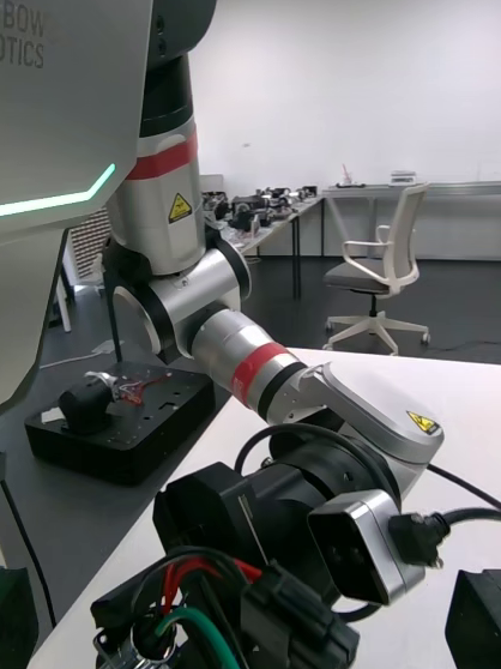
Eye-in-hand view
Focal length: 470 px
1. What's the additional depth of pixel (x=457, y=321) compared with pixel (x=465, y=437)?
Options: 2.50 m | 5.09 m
2.50 m
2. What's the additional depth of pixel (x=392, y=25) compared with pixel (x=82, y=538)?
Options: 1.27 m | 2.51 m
2.51 m
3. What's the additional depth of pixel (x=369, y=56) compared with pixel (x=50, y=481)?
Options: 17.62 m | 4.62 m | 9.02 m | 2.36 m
2.36 m
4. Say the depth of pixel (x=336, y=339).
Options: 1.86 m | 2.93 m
2.93 m
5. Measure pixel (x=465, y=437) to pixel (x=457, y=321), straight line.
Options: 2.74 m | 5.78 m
2.74 m
